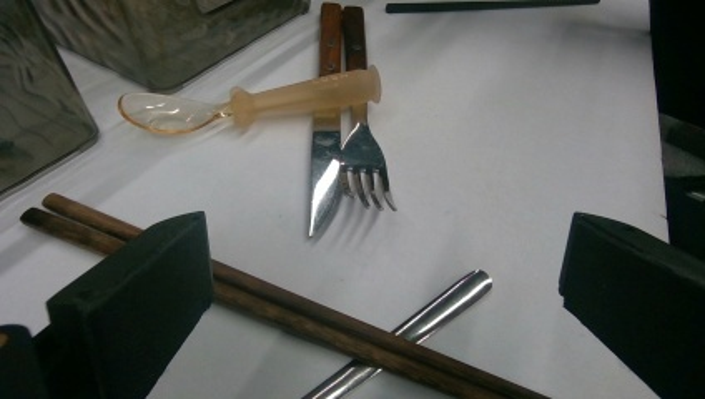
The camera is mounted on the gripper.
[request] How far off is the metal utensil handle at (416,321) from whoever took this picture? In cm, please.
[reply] about 13.2 centimeters
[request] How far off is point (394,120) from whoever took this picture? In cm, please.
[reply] about 20.8 centimeters
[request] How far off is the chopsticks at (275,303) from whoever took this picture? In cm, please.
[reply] about 12.9 centimeters
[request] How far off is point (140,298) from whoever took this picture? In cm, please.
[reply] about 6.1 centimeters
